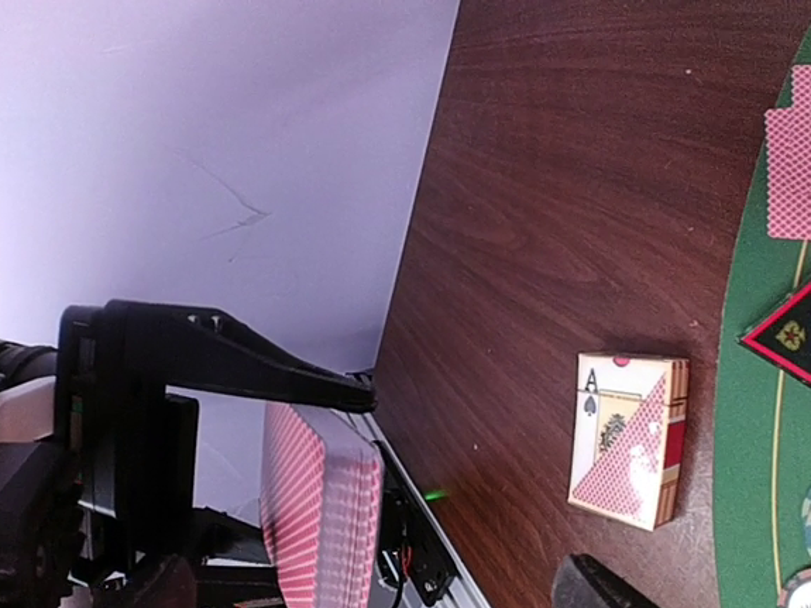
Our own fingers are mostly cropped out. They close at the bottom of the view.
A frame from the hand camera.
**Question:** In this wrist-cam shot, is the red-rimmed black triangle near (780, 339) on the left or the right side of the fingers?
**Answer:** Right.

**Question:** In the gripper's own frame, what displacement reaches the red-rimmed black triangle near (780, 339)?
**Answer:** Right by 17.8 cm, up by 2.4 cm and forward by 7.8 cm.

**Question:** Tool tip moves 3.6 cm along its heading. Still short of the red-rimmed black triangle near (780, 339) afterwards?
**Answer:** Yep.

